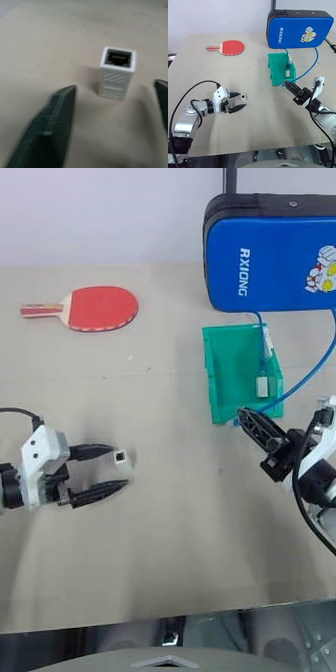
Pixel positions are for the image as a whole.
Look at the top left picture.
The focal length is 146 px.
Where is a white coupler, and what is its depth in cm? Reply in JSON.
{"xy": [117, 72], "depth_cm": 8.4}
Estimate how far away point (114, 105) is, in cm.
10.3
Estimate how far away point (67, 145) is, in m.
0.077
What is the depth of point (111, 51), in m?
0.091
